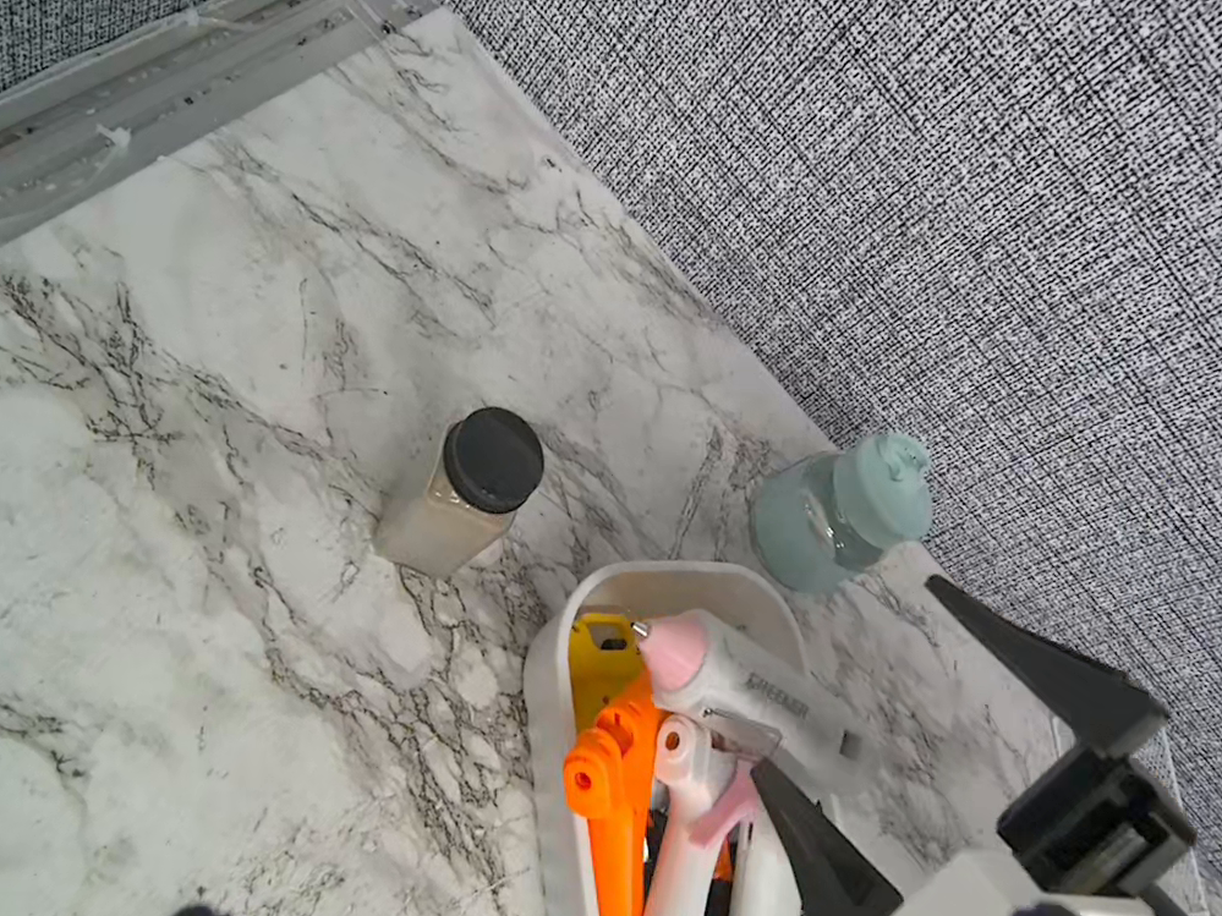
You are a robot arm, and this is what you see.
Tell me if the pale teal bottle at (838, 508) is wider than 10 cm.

Nope

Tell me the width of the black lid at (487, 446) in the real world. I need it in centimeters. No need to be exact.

4 cm

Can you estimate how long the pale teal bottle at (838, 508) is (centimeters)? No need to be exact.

11 cm

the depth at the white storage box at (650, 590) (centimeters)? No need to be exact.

45 cm

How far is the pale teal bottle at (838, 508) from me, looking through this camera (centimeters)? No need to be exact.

50 cm

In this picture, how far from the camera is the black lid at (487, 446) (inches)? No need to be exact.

14 in

